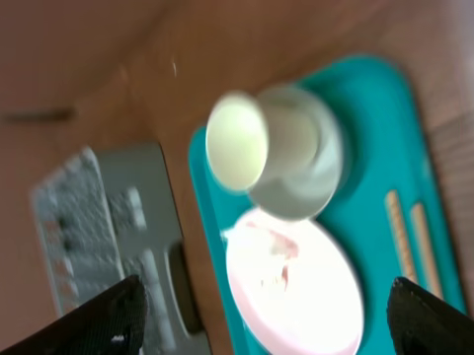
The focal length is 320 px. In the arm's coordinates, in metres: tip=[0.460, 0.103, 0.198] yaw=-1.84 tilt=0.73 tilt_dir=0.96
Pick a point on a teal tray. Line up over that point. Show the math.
Teal tray: pixel (361, 87)
Going straight down, the gripper lands at: (436, 183)
Gap right in the picture ≈ -0.066 m
Gap up in the picture ≈ 0.074 m
Picture right, in the arm's axes = (cos(yaw), sin(yaw)) = (cos(-1.84), sin(-1.84)) = (-0.266, -0.964)
Picture up, in the arm's axes = (-sin(yaw), cos(yaw)) = (0.964, -0.266)
Move = gap right · picture right + gap up · picture up = -0.066 · (-0.266, -0.964) + 0.074 · (0.964, -0.266) = (0.089, 0.044) m
Target = tip + move = (0.460, 0.103) + (0.089, 0.044) = (0.549, 0.147) m
Distance to move = √(0.089² + 0.044²) = 0.099 m
Lined up before moving (within 0.02 m)? 0.099 ≥ 0.02, so no
